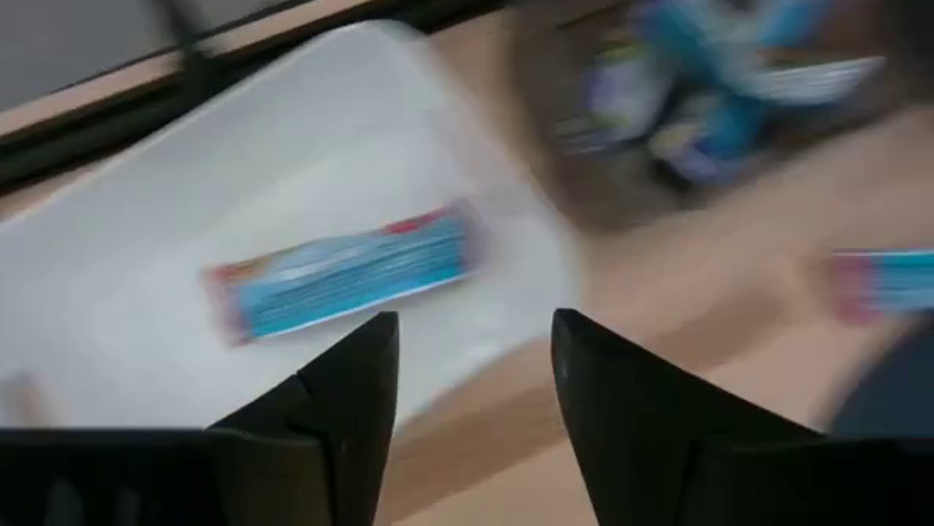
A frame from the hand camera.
Operator: How far ahead of the fingertips, along the gripper's axis, is the blue bar at (344, 270)? Round it.
Robot: 12 centimetres
Operator: Left or right of the gripper: the white bin at (112, 274)?
Robot: left
Operator: How far ahead along the tool axis is the white bin at (112, 274) from the TCP? Round it.
Robot: 12 centimetres
Operator: If you want to line up with the blue bar at (344, 270), is it a left or a right move?
Robot: left
